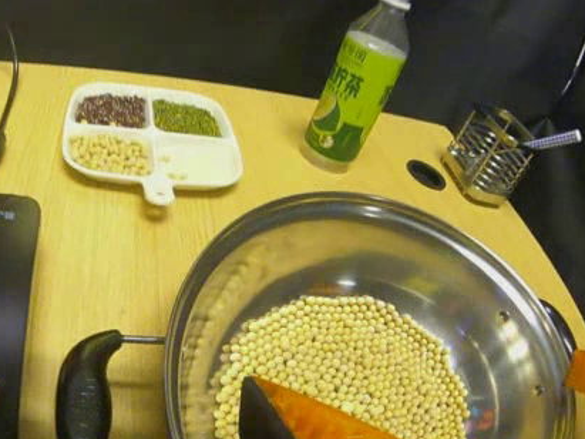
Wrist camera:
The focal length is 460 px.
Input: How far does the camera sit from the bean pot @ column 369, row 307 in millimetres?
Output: 287
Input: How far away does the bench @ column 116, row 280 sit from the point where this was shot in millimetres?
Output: 260
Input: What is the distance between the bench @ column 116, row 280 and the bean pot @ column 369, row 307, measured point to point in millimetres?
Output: 161
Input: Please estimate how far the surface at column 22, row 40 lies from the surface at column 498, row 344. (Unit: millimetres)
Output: 619
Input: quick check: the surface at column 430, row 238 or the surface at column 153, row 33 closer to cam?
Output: surface at column 430, row 238
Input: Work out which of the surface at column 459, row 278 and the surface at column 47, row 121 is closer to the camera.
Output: surface at column 459, row 278
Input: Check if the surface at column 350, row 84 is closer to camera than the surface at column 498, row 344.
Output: No
